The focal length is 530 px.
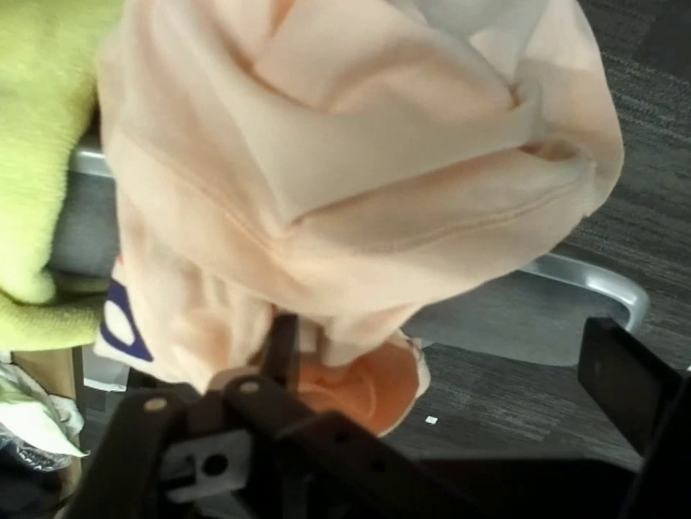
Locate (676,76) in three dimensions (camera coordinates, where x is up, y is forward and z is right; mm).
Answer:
(383, 1112, 691)

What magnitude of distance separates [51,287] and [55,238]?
22mm

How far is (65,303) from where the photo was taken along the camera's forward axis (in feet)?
0.639

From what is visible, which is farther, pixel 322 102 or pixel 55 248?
pixel 55 248

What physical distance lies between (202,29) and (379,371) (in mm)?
108

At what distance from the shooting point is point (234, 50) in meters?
0.134

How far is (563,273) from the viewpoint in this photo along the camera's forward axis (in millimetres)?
162

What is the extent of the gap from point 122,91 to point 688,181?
1.405 meters

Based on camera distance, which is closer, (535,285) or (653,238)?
(535,285)

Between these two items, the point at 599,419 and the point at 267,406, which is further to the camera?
the point at 599,419

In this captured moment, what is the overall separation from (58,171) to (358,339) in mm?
102

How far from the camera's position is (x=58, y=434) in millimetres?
873

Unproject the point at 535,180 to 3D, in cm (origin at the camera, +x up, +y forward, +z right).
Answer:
(2.1, 14.4, 5.2)

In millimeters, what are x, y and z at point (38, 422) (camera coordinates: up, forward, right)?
(-267, 860, -502)

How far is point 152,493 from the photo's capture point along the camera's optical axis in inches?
3.34

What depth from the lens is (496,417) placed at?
1830mm

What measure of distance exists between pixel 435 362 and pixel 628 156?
0.834 m

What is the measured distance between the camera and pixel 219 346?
5.96 inches

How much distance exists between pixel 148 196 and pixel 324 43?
0.198 ft

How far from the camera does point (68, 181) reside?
0.537ft

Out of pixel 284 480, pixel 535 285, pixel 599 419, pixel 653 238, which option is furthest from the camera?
pixel 599 419

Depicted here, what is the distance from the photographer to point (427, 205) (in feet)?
0.448

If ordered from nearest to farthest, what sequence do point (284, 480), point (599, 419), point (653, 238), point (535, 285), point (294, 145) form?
point (284, 480)
point (294, 145)
point (535, 285)
point (653, 238)
point (599, 419)
